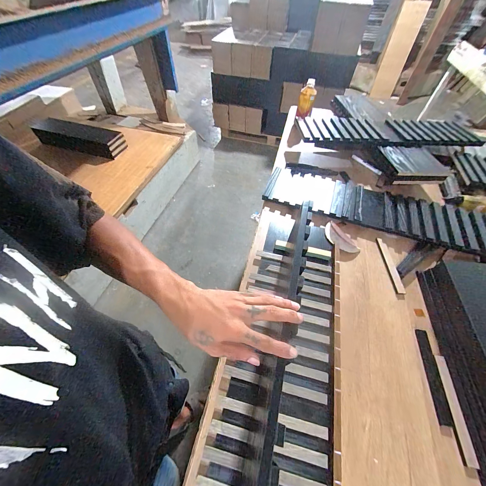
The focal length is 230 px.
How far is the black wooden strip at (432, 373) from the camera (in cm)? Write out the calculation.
Edge pixels: (419, 329), (447, 426)
Real size ≈ 21.2 cm
Size in pixels = √((447 − 419)² + (426 − 329)²) = 101 px
Distance = focal length × real size / size in pixels = 230 × 21.2 / 101 = 48.3 cm
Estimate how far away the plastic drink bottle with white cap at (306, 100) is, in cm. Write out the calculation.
Edge pixels: (312, 78), (300, 117)
Real size ≈ 19.0 cm
Size in pixels = √((312 − 300)² + (117 − 78)²) = 41 px
Distance = focal length × real size / size in pixels = 230 × 19.0 / 41 = 106.6 cm
